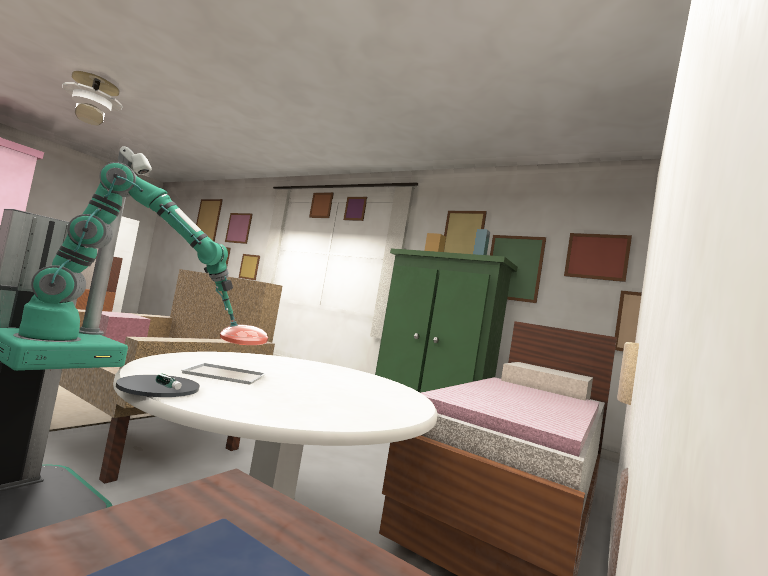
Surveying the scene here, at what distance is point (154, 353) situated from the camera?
2.016m

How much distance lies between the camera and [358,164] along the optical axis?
226.83 inches

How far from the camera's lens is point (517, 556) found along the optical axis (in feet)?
5.016

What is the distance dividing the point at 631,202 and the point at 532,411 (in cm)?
323.3

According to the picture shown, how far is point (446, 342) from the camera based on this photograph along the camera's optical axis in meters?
4.297

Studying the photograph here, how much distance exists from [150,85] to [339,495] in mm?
4672

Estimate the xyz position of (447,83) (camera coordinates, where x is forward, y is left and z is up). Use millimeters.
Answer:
(3420, -549, 1769)

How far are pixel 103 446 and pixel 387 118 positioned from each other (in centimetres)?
375.0

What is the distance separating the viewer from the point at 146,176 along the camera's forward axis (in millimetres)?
8735

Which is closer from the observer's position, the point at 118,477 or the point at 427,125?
the point at 118,477

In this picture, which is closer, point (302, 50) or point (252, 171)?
point (302, 50)

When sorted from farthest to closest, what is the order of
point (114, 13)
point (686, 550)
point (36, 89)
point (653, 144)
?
point (36, 89), point (653, 144), point (114, 13), point (686, 550)

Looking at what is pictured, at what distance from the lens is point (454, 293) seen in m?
4.325

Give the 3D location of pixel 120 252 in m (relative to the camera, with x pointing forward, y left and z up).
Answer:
(6.242, 4.159, 0.560)

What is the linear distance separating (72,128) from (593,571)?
332.12 inches

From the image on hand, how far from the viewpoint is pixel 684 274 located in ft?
1.804

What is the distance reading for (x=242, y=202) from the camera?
749.8cm

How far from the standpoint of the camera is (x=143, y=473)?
2.165 meters

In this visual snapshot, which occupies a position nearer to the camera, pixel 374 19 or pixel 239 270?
pixel 374 19

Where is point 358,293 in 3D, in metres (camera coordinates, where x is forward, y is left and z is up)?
(5.832, 0.376, -0.081)

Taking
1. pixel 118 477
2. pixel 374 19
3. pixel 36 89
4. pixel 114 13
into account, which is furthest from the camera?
pixel 36 89

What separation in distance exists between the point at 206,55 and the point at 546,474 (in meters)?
4.193

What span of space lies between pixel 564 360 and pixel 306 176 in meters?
5.052
